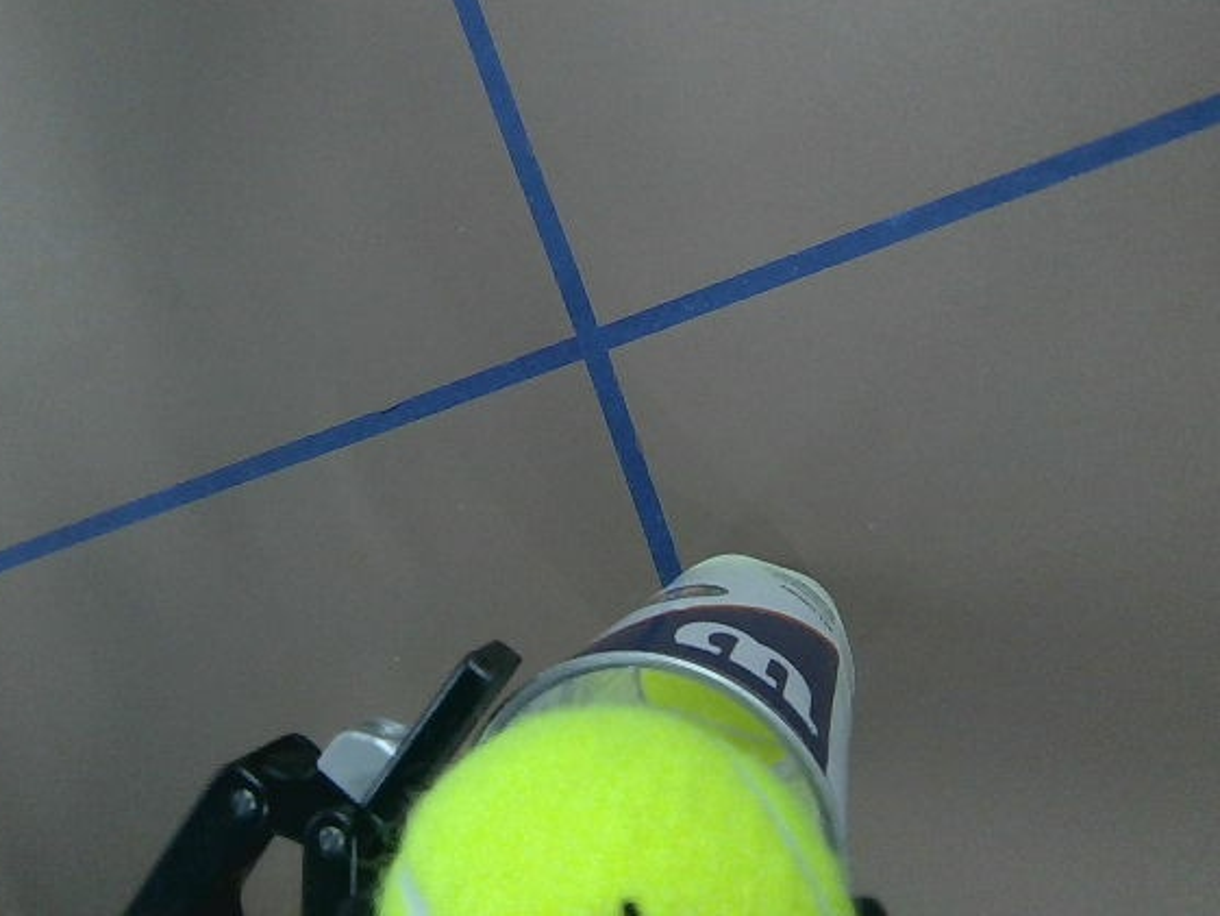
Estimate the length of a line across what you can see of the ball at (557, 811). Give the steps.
Real span ≈ 5.4 cm
Endpoints: (412, 811), (807, 811)
Span in the image = 807 - 412 = 395 px
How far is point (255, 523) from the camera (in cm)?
45.3
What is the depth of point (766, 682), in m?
0.21
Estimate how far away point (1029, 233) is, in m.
0.36
